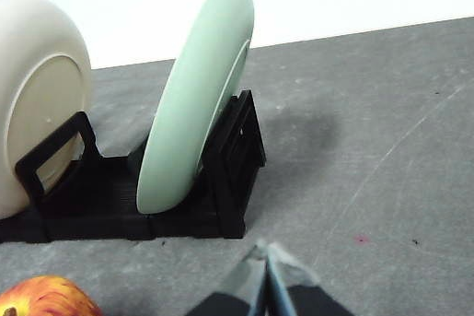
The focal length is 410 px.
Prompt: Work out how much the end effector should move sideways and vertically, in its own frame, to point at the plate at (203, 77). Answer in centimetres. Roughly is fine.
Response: You'd move 4 centimetres to the left and 4 centimetres up.

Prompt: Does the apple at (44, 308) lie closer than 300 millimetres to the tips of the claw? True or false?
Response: true

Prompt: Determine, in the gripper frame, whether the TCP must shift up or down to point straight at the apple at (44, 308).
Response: Shift down.

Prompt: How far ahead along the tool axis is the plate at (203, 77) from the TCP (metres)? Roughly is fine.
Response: 0.14 metres ahead.

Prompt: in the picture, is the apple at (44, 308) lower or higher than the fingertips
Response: In the picture, the apple at (44, 308) appears lower than the fingertips.

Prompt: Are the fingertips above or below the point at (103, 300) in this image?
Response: In the image, the fingertips are above the point at (103, 300).

